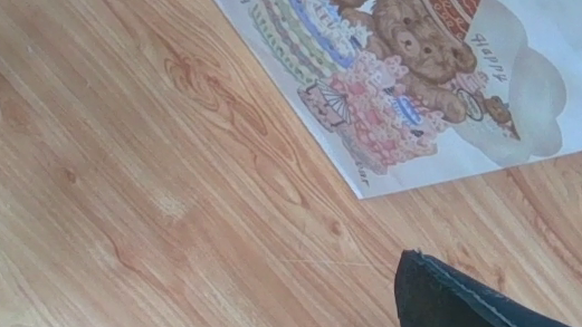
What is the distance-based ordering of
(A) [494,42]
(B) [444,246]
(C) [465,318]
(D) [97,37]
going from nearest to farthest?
(C) [465,318]
(A) [494,42]
(D) [97,37]
(B) [444,246]

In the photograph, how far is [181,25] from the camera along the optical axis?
1.551ft

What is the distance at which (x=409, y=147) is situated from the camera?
43.8 centimetres

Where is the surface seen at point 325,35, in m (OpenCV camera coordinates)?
(0.019, -0.074, 0.426)

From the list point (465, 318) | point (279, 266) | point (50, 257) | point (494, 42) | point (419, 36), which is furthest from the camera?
point (279, 266)

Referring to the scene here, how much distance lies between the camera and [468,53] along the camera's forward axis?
1.196 ft

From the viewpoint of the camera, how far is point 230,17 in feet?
1.581

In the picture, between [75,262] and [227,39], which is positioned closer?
[75,262]

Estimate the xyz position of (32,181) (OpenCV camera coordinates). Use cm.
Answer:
(-15.5, 1.1, 41.6)

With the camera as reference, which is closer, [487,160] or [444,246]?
[487,160]

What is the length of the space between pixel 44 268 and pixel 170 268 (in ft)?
0.257

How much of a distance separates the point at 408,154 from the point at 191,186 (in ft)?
0.445

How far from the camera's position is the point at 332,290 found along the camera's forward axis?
493 millimetres

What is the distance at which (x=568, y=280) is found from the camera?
583 mm

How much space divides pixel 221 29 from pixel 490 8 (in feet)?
0.663

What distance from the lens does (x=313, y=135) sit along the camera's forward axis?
1.651 feet

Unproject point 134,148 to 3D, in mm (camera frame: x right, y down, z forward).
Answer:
(-99, -9, 446)

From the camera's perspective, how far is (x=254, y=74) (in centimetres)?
49.1

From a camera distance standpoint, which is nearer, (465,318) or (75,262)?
(465,318)

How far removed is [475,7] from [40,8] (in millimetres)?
255

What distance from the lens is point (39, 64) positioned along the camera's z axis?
42.8 cm

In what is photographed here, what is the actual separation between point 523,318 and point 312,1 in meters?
0.329

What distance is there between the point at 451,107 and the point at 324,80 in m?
0.089
